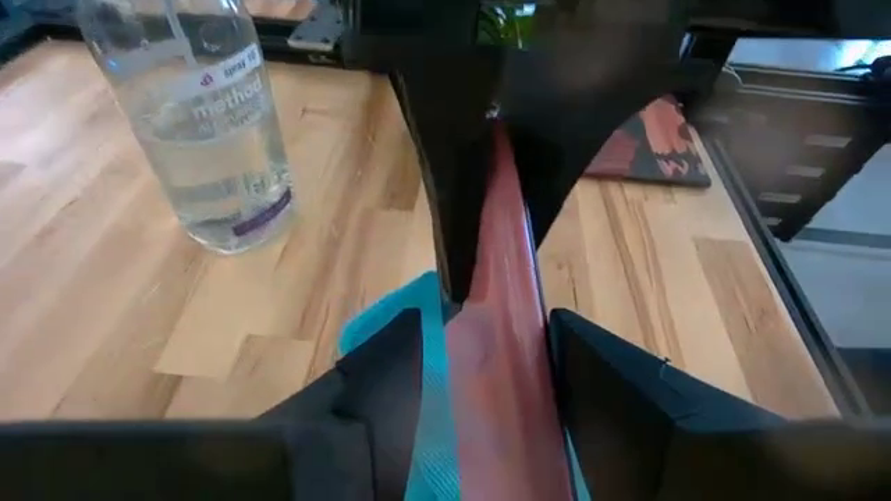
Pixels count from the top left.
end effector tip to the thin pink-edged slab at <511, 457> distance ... 1.1 inches
